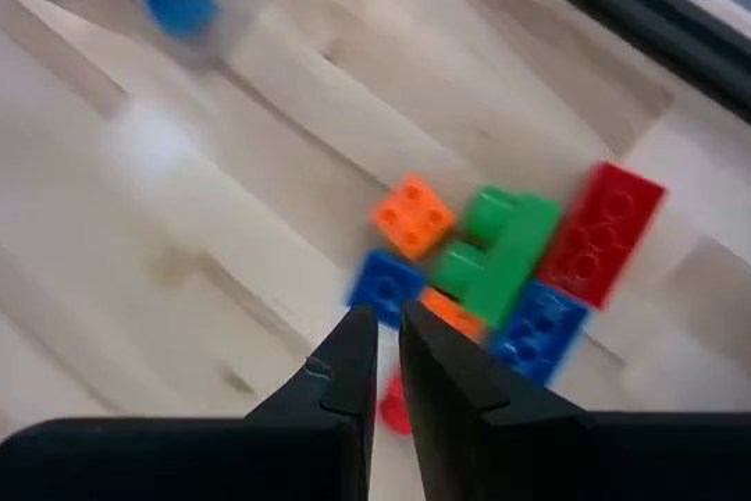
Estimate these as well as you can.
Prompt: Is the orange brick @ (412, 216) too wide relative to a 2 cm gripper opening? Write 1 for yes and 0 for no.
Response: 1

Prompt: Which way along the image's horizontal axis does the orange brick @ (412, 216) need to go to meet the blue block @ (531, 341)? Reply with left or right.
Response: right

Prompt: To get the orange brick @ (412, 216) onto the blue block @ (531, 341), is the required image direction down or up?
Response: down

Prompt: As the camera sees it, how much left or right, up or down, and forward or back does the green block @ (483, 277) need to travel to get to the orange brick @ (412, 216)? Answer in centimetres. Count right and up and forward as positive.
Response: -3.1, 3.0, 1.7

